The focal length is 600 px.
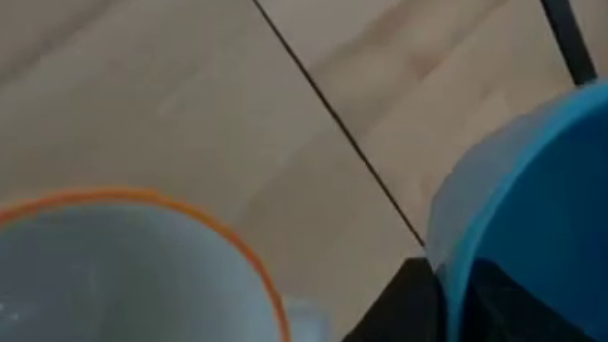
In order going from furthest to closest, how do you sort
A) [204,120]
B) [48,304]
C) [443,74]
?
[443,74] > [204,120] > [48,304]

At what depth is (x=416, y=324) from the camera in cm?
7.5

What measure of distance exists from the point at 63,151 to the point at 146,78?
1.62 inches

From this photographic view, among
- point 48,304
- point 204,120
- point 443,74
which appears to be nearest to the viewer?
point 48,304

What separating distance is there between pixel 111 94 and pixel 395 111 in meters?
0.188

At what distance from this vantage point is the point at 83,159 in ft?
0.765

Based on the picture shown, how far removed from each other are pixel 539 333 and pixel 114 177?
0.198m

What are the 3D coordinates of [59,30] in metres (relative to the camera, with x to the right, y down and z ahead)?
(-0.100, -0.058, 0.266)

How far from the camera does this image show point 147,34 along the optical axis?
24.4 centimetres

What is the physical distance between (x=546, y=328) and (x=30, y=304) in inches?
8.09

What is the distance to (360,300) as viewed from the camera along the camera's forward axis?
308 millimetres

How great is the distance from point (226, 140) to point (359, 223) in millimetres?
83

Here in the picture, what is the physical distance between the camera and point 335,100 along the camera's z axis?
34.6 centimetres

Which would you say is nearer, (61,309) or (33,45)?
(61,309)

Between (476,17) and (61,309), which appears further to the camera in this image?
(476,17)

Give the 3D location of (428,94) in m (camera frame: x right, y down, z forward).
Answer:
(0.083, -0.051, 0.389)

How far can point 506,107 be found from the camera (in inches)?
17.14

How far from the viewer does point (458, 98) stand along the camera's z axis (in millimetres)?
406

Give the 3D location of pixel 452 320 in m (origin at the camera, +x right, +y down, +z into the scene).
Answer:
(0.022, 0.022, 0.086)

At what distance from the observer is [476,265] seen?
0.315 ft

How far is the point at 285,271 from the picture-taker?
0.928 ft

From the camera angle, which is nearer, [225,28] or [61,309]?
[61,309]

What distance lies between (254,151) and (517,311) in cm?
20.0
